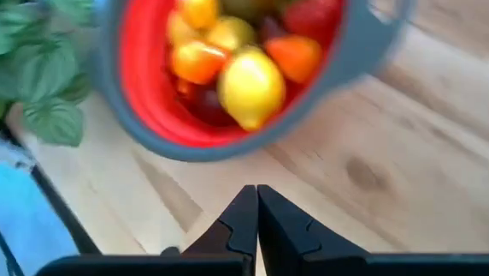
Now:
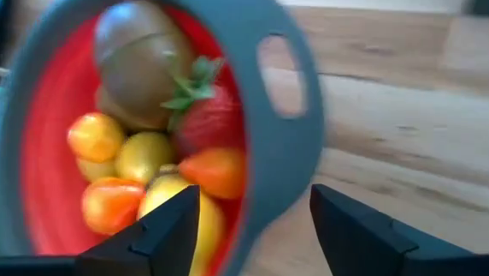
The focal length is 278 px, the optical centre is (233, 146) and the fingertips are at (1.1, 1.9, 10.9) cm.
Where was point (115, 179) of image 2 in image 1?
[205, 44]
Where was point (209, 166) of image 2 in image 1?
[292, 48]
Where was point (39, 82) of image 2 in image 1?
out of view
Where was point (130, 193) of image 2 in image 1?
[216, 55]
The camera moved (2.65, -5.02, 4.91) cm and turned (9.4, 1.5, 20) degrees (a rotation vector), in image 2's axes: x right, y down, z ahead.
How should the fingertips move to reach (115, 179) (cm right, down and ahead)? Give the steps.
Same point in image 1: (205, 44)
Lens distortion: small
With the camera's turn undone = (205, 44) rotated by (-9.4, -1.5, -20) degrees = (175, 108)
Parallax in y = 108 - 179 = -71 px
Pixels from centre = 108 - 146 = -38 px
Depth = (focal length * move down - pixels from centre * move ahead) / parallax = (278 * (-5.02) - (-38) * 4.91) / (-71) = (-1395.56 - (-186.58)) / (-71) = -1208.98 / (-71) = 17.0 cm
Right of the camera = (x - centre x) * depth / focal length = (115 - 233) * 17.0 / 278 = -7.2 cm
Down from the camera = (y - centre y) * depth / focal length = (179 - 146) * 17.0 / 278 = 2.0 cm
Offset = (right, down, depth) - fingertips = (-7.2, 2.0, 17.0) - (1.1, 1.9, 10.9) = (-8.3, 0.1, 6.1) cm
Between the fingers? no
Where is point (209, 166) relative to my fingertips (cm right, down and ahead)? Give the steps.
Same point in image 1: (292, 48)
Lens distortion: small
With the camera's turn undone = (292, 48) rotated by (-9.4, -1.5, -20) degrees = (254, 84)
Parallax in y = 84 - 166 = -82 px
Pixels from centre = 84 - 146 = -62 px
Depth = (focal length * move down - pixels from centre * move ahead) / parallax = (278 * (-5.02) - (-62) * 4.91) / (-82) = (-1395.56 - (-304.42)) / (-82) = -1091.14 / (-82) = 13.3 cm
Right of the camera = (x - centre x) * depth / focal length = (209 - 233) * 13.3 / 278 = -1.1 cm
Down from the camera = (y - centre y) * depth / focal length = (166 - 146) * 13.3 / 278 = 1.0 cm
Offset = (right, down, depth) - fingertips = (-1.1, 1.0, 13.3) - (1.1, 1.9, 10.9) = (-2.2, -0.9, 2.4) cm
Between the fingers? no
